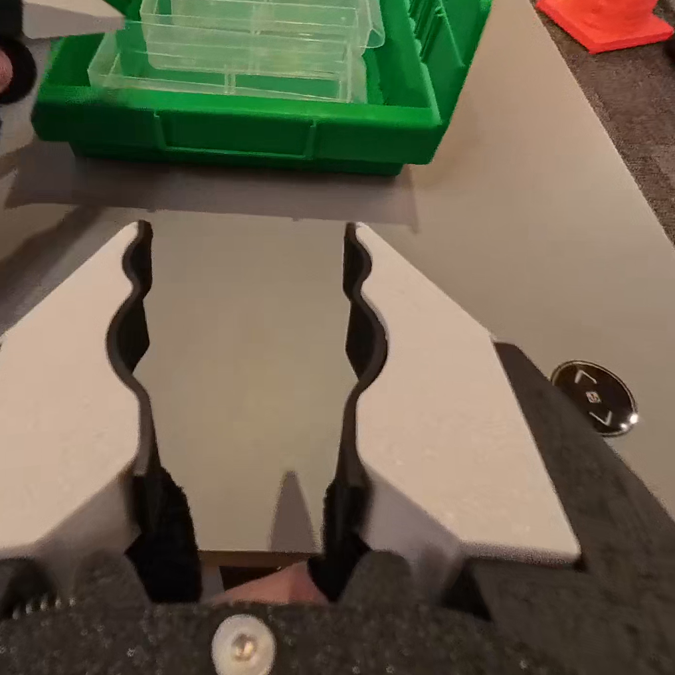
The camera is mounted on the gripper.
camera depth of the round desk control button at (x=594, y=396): 26 cm
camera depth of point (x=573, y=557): 7 cm
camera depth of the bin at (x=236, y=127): 25 cm
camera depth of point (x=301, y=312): 25 cm
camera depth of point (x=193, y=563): 19 cm
